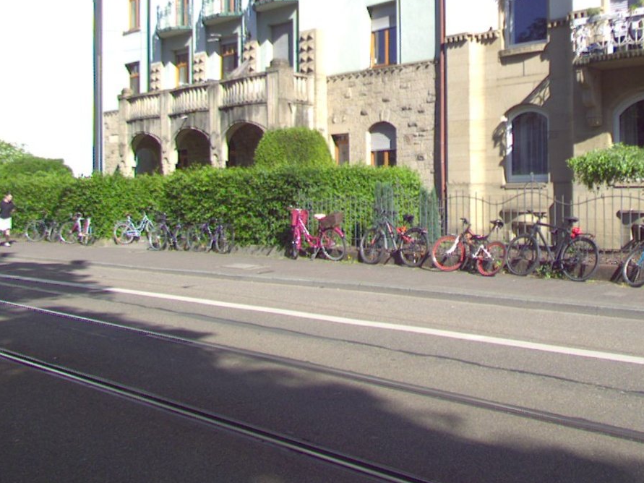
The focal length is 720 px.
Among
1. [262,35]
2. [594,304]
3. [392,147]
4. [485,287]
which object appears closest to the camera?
[594,304]

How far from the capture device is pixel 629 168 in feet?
40.0

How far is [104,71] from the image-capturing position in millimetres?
34387

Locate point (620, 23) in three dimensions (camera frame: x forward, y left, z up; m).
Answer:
(16.43, -7.20, 5.10)

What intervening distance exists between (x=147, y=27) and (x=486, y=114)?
1797 centimetres

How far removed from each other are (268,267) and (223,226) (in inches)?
136

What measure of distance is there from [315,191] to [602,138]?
7.04 m

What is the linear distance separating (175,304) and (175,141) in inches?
682

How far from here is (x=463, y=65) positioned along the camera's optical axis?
19.7 meters

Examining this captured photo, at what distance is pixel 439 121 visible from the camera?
20696mm

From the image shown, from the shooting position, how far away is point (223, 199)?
18.2 metres

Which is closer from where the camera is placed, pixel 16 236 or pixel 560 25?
pixel 560 25

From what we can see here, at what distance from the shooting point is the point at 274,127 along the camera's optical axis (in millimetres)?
22834

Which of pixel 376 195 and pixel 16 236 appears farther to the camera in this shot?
pixel 16 236

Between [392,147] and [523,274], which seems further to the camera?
[392,147]

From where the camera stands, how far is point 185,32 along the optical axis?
1127 inches

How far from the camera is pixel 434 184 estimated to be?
2088 cm

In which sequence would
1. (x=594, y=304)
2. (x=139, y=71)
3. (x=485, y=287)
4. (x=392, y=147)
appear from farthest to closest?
(x=139, y=71) → (x=392, y=147) → (x=485, y=287) → (x=594, y=304)

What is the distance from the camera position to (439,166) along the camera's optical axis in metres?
20.8

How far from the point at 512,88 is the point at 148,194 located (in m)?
11.8

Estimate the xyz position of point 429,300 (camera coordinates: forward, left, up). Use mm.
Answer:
(10606, -1593, -837)

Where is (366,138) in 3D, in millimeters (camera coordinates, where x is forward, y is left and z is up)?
(22855, -1434, 3184)

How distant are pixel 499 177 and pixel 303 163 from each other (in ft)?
17.9
